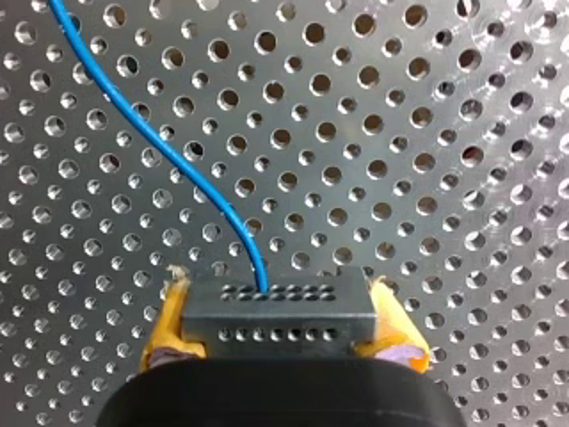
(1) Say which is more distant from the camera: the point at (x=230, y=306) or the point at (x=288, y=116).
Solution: point at (x=288, y=116)
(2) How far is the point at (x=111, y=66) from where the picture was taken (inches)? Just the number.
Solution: 9.1
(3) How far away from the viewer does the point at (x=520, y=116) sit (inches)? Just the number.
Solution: 9.0
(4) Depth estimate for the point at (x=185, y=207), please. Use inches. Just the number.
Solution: 9.9
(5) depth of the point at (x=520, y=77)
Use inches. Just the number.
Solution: 8.8
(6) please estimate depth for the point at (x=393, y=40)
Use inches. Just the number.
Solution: 8.8
